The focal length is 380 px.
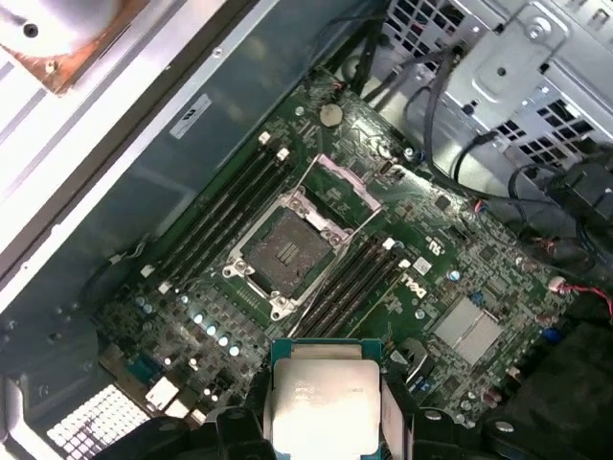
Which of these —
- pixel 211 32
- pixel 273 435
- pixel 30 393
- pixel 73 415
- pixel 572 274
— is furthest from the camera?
pixel 572 274

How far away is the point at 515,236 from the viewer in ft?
1.075

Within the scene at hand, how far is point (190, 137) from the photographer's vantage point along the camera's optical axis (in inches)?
9.43

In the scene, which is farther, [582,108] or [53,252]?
[582,108]

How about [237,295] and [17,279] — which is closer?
[17,279]

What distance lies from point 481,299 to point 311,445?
0.771 ft

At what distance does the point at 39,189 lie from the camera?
1.150 ft

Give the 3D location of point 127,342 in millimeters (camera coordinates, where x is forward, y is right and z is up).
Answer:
(324, -152, -92)

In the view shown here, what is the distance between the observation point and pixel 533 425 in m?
0.267

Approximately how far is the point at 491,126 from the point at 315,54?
0.505 feet

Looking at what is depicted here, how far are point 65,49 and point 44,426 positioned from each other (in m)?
0.313

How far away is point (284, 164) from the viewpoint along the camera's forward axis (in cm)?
32.7

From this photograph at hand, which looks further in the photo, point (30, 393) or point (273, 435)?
point (30, 393)

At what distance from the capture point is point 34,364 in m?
0.215

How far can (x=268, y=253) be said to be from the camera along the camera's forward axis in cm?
32.7

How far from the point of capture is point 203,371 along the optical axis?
328 mm

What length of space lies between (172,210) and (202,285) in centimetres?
6.9

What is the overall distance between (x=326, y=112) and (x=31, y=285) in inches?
9.64

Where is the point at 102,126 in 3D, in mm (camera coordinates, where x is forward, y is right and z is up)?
(351, -189, 101)

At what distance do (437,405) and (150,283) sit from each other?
0.876ft

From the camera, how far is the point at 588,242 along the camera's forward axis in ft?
0.878

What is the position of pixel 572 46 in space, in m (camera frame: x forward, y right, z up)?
(0.250, 0.178, 0.126)

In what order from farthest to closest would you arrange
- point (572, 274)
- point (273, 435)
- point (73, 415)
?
point (572, 274) > point (73, 415) > point (273, 435)
